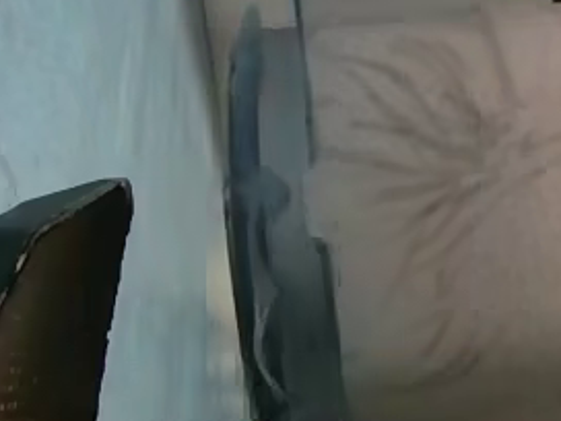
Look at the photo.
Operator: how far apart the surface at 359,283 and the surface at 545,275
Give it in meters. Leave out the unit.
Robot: 0.02
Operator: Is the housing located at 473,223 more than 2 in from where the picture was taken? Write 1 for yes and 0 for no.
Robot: 1
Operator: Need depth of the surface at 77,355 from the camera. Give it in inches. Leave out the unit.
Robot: 4
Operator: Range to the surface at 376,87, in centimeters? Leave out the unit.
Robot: 8
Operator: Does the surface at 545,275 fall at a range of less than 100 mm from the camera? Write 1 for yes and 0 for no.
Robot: 1
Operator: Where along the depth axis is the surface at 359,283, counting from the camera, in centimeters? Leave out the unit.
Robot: 8
